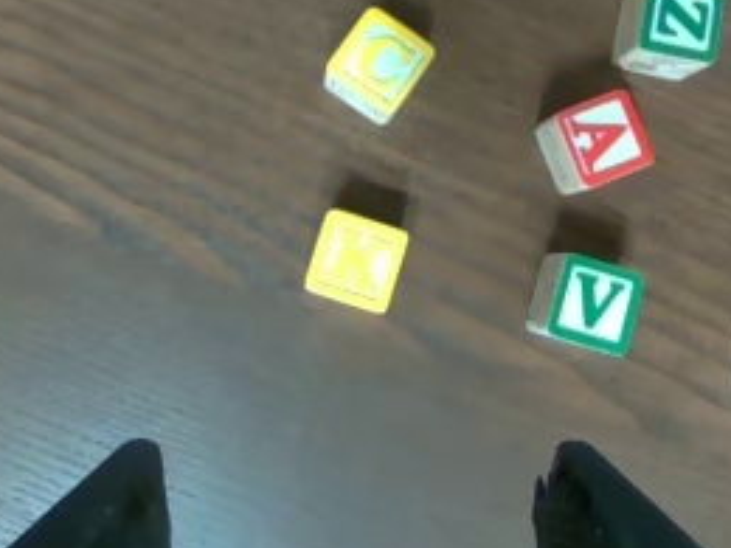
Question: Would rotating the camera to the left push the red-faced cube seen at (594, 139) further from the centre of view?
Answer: yes

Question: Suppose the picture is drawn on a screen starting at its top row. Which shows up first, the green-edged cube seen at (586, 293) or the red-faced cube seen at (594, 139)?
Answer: the red-faced cube

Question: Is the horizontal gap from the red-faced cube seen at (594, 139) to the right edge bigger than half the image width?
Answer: no

